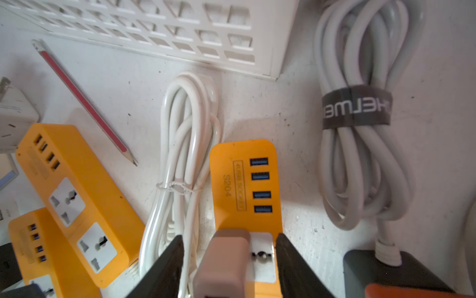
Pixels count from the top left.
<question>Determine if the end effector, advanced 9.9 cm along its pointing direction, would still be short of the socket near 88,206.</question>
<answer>no</answer>
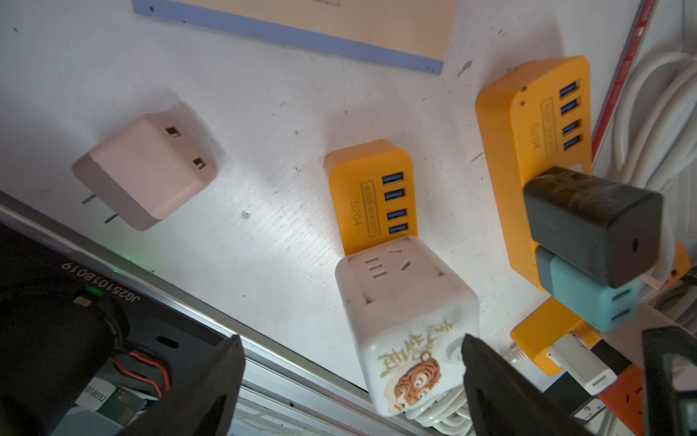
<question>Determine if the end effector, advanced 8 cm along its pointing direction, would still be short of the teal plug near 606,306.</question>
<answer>no</answer>
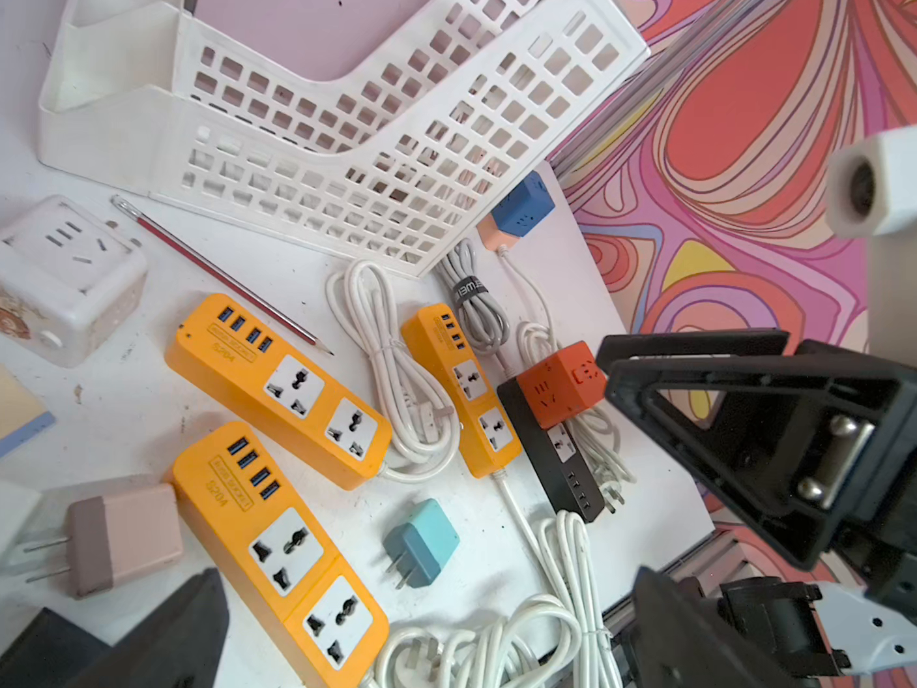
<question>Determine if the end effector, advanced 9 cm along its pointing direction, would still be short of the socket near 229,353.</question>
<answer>yes</answer>
